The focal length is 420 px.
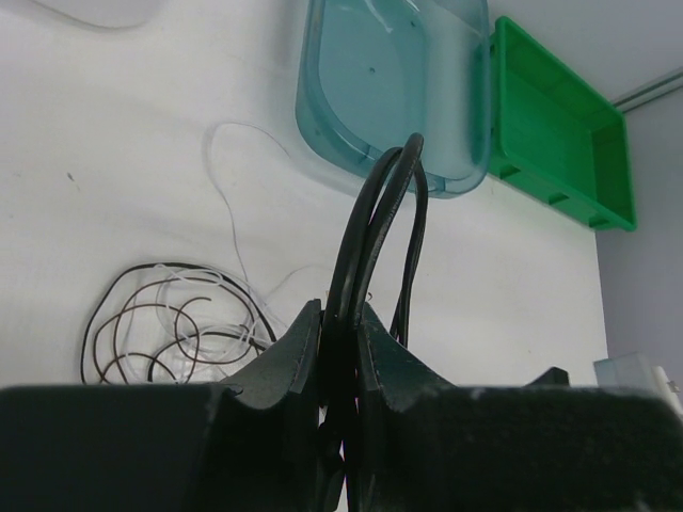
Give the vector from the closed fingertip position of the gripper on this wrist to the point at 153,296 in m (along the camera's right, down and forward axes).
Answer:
(-0.143, 0.005, 0.203)

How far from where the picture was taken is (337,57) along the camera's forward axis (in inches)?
19.71

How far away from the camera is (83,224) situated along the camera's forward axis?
336 millimetres

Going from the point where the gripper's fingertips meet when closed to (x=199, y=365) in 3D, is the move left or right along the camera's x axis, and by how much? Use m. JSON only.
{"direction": "left", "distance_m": 0.107}

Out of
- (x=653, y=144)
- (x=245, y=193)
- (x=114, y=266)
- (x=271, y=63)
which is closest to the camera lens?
(x=114, y=266)

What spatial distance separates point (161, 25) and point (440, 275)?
406 mm

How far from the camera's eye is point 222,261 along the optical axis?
387mm

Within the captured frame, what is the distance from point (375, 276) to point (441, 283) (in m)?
0.103

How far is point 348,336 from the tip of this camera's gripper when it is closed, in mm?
42

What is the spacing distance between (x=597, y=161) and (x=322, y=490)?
0.939 metres

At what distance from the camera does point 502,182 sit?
24.87 inches

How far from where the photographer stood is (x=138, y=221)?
0.357 metres

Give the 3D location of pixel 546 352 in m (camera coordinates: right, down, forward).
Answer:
(0.331, 0.124, 0.609)

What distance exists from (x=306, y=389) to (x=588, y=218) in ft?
2.581

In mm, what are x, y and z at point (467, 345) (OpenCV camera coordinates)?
(179, 96, 521)

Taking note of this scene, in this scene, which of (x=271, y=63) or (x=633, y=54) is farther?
(x=633, y=54)

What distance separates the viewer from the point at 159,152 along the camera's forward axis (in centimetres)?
37.7

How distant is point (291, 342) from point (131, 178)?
318 millimetres

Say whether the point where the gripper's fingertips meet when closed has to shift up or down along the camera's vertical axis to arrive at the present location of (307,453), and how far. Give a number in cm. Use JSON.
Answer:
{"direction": "down", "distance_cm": 1.9}

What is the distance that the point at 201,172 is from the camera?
0.393 metres

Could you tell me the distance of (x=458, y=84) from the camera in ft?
1.809

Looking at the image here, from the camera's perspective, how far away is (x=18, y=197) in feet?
1.041

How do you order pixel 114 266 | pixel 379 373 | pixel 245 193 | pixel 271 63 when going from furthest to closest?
pixel 271 63
pixel 245 193
pixel 114 266
pixel 379 373

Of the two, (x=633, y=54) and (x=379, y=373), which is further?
(x=633, y=54)

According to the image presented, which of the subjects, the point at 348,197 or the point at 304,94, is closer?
the point at 304,94

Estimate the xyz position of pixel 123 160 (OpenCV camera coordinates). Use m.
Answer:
(-0.174, -0.094, 0.360)

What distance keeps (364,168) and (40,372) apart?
316 millimetres
